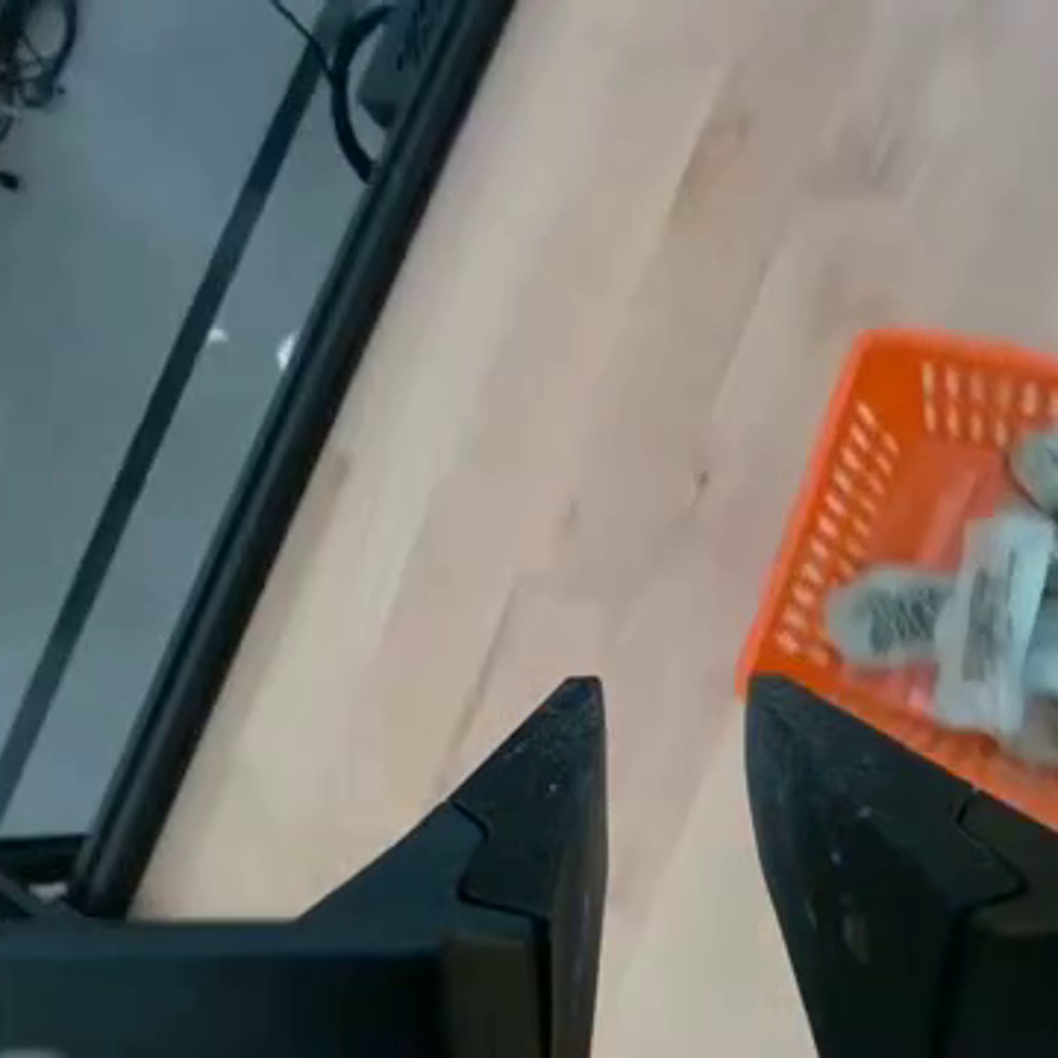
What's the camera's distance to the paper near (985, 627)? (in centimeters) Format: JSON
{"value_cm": 26.5}
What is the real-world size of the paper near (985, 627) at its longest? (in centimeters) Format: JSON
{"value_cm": 6.1}
